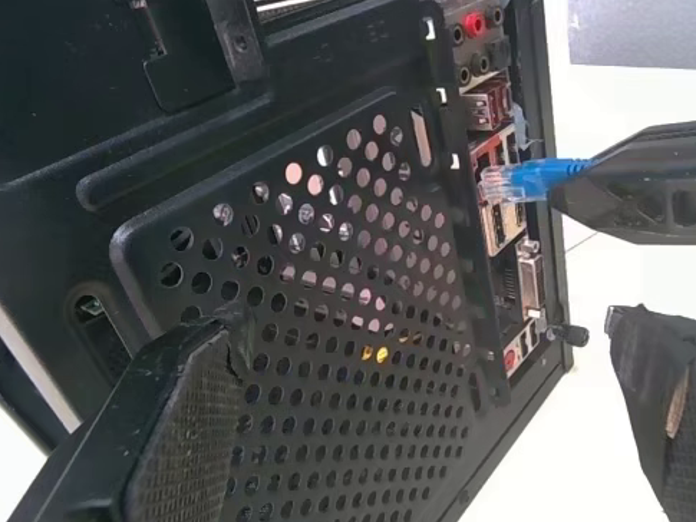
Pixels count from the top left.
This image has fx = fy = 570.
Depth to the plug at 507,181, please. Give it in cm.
19.0cm
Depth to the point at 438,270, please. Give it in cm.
19.5cm
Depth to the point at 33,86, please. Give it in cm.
10.5cm
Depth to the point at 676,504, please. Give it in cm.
7.6cm
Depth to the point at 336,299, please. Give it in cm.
16.2cm
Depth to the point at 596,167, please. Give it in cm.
15.5cm
